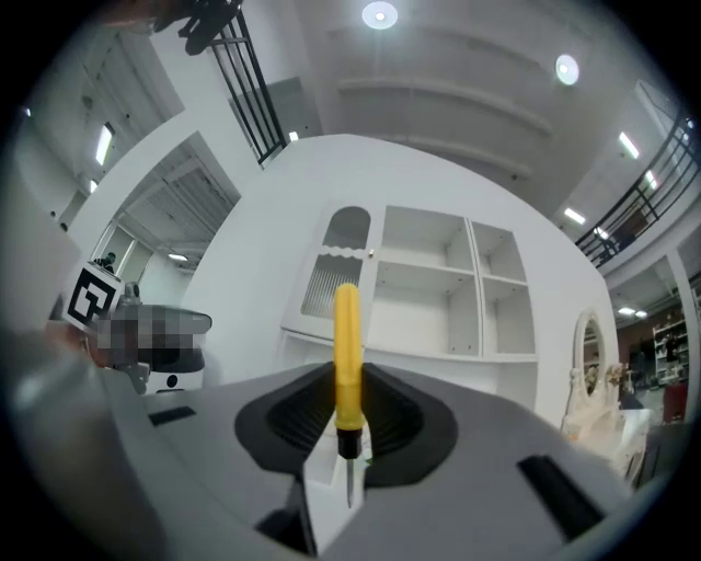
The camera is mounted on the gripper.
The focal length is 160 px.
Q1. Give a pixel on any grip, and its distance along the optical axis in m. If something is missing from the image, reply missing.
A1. (346,426), 0.09 meters

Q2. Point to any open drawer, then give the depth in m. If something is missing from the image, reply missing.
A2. missing

